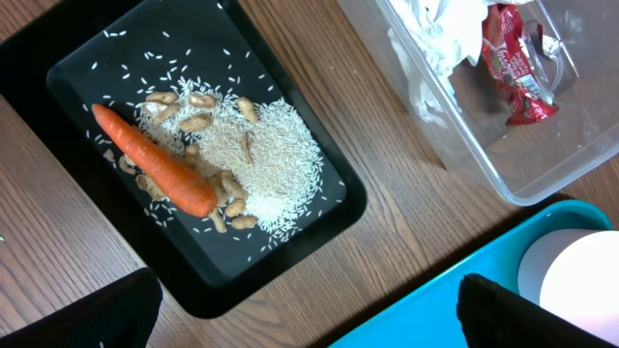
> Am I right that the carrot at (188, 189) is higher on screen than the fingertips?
Yes.
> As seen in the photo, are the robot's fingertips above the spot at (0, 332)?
Yes.
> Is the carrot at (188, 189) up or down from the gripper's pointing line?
Down.
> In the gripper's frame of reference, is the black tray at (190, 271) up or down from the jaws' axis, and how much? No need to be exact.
0.14 m down.
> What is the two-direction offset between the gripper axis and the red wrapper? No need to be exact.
0.16 m right, 0.05 m up.
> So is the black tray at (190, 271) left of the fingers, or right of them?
Left.
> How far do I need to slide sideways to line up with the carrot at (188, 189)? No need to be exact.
0.10 m left.
